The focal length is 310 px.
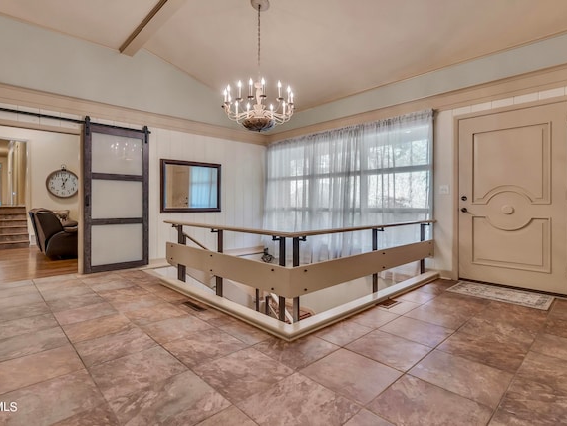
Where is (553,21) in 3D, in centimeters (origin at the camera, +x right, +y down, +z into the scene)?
(271, -192, 311)

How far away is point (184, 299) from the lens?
3.26 metres

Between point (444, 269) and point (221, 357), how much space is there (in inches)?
130

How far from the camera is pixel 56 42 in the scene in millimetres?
3992

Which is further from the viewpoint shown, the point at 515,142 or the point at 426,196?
the point at 426,196

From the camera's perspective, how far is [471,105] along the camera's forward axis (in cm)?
386

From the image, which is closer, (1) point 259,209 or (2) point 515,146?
(2) point 515,146

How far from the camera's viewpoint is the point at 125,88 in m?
4.60

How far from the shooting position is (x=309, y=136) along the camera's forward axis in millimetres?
5597

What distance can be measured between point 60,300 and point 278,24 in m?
3.95

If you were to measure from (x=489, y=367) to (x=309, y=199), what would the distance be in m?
3.95

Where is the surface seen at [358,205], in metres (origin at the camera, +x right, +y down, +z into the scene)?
(1.16, -0.12, 4.80)

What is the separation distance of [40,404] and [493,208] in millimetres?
4434

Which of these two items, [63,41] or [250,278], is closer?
[250,278]

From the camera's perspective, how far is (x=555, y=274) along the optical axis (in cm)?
334

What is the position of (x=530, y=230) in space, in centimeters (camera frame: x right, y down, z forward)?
(279, 20, 351)

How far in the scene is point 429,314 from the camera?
279 cm

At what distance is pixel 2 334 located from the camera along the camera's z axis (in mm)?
2357

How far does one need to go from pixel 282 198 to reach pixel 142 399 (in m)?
4.70

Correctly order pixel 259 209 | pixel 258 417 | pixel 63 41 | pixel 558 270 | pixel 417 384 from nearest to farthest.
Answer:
pixel 258 417 < pixel 417 384 < pixel 558 270 < pixel 63 41 < pixel 259 209

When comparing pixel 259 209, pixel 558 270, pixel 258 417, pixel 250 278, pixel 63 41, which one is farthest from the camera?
pixel 259 209

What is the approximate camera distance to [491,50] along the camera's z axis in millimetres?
3613

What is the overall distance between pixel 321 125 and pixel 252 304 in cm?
341
